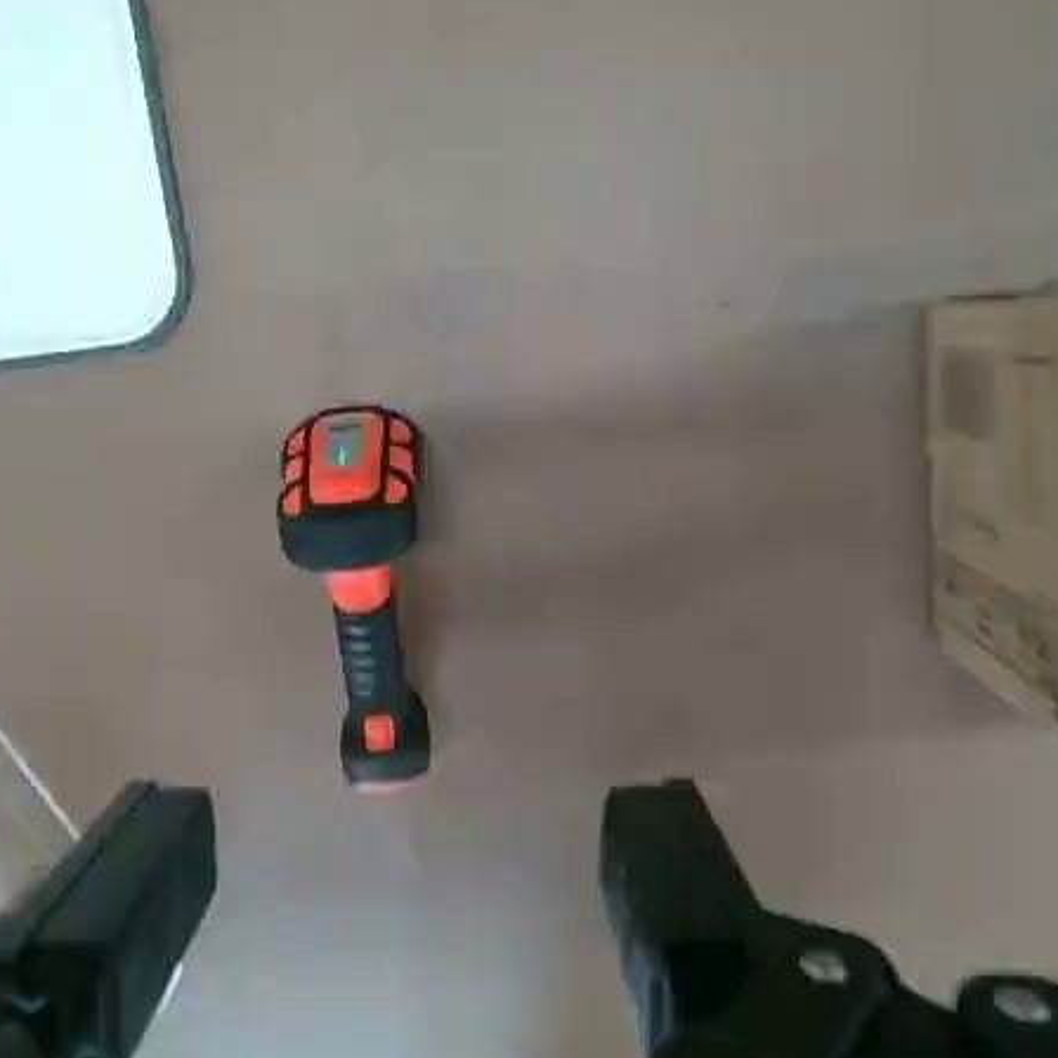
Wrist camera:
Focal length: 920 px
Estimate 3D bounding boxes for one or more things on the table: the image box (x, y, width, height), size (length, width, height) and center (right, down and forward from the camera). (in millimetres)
1. orange black handheld tool: [279, 406, 151, 383]; [199, 70, 96]; [-79, 38, 480] mm

